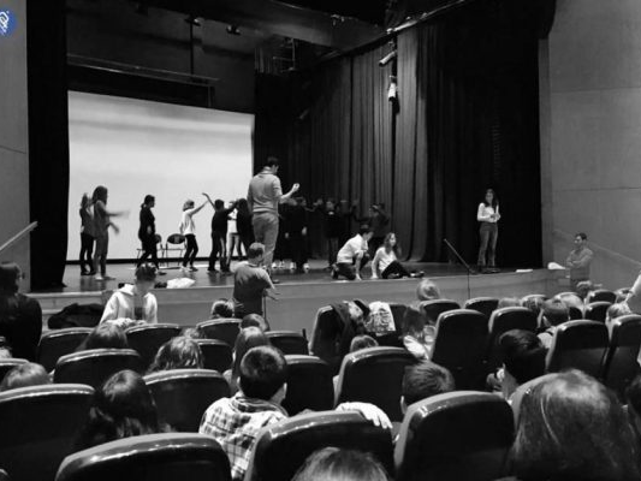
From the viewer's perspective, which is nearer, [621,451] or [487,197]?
[621,451]

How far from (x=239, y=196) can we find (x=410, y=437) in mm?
14198

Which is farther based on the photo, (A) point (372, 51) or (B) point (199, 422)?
(A) point (372, 51)

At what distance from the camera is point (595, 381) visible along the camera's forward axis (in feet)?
4.57

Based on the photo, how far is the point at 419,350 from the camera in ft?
13.2

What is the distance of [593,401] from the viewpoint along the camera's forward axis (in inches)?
51.9

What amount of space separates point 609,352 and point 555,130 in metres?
8.76

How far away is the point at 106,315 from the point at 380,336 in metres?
2.08

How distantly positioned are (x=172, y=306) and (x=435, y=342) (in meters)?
3.48

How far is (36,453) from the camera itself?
2051mm

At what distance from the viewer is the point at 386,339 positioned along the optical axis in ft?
14.3

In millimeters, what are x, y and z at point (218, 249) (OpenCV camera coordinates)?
(-1657, 146, 10027)

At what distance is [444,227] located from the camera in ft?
44.6

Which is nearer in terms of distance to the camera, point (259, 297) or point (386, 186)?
point (259, 297)

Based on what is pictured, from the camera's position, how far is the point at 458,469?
74.1 inches

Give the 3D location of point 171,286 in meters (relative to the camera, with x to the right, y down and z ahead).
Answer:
(-1.67, 0.52, 6.91)

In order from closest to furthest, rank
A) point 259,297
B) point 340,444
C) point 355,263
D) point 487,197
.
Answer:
point 340,444, point 259,297, point 355,263, point 487,197

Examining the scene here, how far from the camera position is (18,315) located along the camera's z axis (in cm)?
372

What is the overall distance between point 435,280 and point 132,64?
8.77 m

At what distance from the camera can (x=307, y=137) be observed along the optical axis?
1701 cm

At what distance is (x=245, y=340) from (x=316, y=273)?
7.17 m

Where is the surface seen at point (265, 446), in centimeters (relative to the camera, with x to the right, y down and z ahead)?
(-14, 53, 160)

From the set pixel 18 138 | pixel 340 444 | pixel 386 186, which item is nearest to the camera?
pixel 340 444
